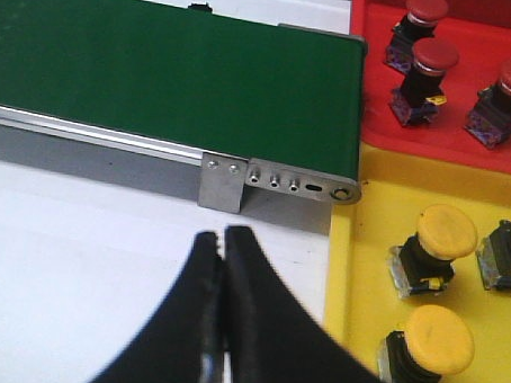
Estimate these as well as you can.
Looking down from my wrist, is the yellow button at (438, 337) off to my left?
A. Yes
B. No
B
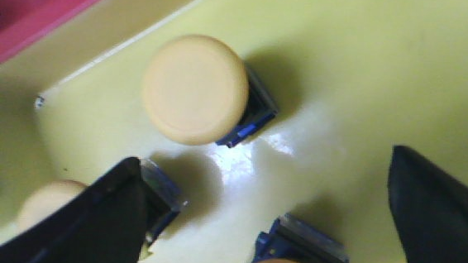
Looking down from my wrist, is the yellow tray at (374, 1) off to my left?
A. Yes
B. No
B
